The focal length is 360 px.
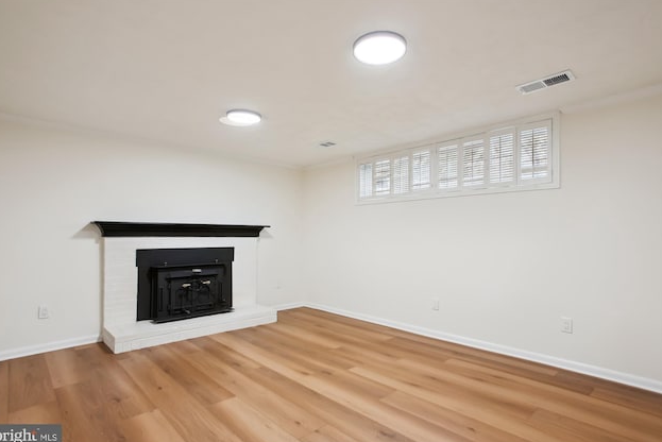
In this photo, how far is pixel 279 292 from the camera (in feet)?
18.6

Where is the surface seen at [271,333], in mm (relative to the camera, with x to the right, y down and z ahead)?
(-724, 1359, 4301)

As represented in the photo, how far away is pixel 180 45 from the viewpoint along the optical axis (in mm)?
2162

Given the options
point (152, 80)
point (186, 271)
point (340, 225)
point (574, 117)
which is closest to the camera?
point (152, 80)

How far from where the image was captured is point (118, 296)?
4003mm

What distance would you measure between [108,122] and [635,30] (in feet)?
14.2

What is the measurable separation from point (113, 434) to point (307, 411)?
3.84 ft

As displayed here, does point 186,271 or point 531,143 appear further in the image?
point 186,271

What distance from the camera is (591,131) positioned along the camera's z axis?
10.2 feet

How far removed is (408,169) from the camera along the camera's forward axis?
4.53m

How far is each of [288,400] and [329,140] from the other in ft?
9.59

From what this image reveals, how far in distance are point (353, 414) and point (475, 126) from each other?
305 centimetres

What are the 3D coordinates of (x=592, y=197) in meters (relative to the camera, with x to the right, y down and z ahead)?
(2.25, -0.21, 3.08)

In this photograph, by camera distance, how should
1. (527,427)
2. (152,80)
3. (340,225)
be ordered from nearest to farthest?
1. (527,427)
2. (152,80)
3. (340,225)

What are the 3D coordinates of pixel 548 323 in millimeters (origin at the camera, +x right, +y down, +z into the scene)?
(2011, 946, 3296)

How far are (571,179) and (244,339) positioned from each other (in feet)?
12.0

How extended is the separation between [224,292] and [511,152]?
12.8 feet

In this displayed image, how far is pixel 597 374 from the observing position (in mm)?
3011

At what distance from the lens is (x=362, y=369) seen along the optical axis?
3.16 meters

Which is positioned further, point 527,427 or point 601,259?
point 601,259

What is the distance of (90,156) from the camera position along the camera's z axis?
3936 millimetres

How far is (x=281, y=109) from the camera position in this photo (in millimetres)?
3298

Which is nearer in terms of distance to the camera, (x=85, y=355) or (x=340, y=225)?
(x=85, y=355)
